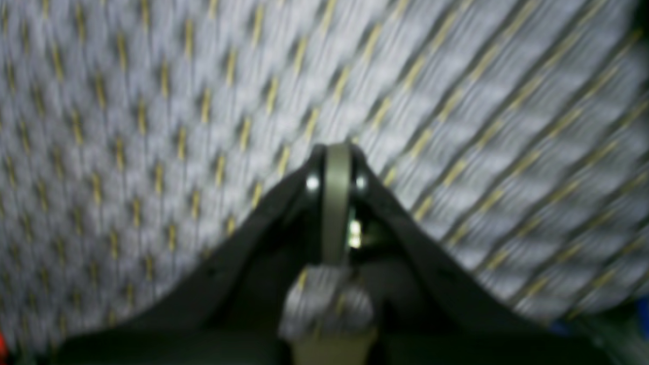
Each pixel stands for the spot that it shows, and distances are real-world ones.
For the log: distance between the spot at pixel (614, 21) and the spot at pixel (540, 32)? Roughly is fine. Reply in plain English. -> roughly 0.04 meters
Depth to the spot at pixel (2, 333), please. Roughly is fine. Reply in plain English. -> 0.21 meters, roughly.
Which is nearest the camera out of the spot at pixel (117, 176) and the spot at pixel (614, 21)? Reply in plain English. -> The closer one is the spot at pixel (614, 21).
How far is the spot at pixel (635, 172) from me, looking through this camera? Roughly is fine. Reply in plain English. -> I'd estimate 0.15 meters.
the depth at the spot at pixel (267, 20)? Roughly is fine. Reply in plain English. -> 0.15 meters, roughly.
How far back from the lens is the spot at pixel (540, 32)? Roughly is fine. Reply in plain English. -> It's 0.14 meters away.
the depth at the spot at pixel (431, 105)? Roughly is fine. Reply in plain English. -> It's roughly 0.15 meters from the lens.
